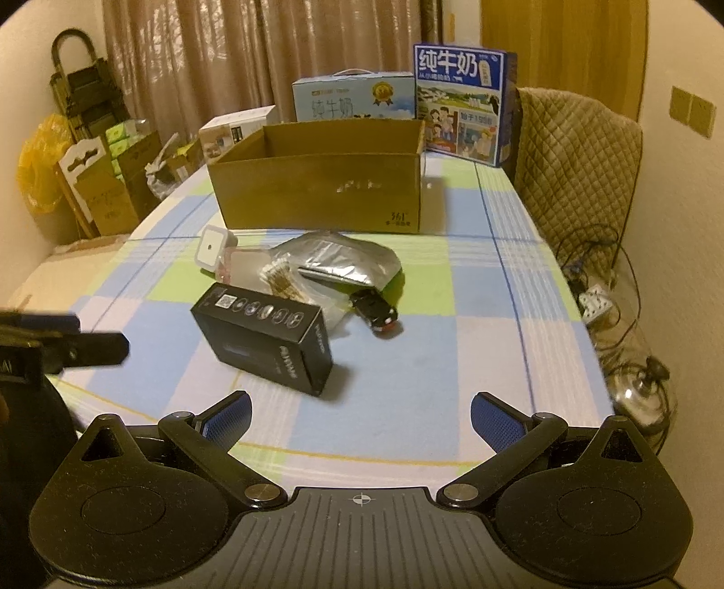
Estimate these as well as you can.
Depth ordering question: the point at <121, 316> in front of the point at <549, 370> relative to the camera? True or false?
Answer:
false
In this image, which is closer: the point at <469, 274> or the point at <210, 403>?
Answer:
point at <210, 403>
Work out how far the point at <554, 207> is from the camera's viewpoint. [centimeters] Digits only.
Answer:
84
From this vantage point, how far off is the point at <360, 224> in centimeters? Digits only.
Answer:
54
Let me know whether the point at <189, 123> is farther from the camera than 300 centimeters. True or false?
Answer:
false
